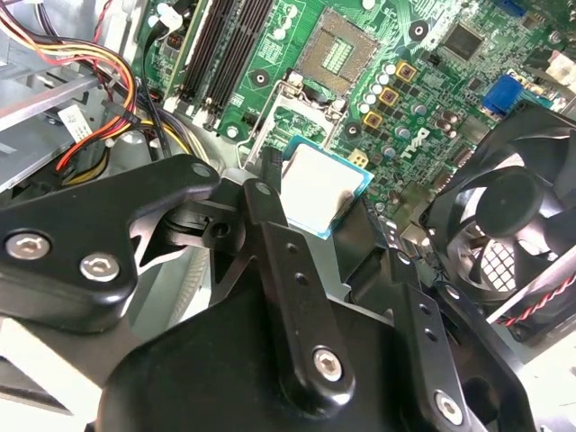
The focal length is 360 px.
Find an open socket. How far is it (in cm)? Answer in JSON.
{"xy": [339, 47], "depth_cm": 22.9}
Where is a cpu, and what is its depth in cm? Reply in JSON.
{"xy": [319, 188], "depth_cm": 14.9}
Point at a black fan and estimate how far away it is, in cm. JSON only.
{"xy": [513, 217], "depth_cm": 17.1}
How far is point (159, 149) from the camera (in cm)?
27.9
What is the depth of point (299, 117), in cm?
25.7
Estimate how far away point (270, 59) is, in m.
0.237
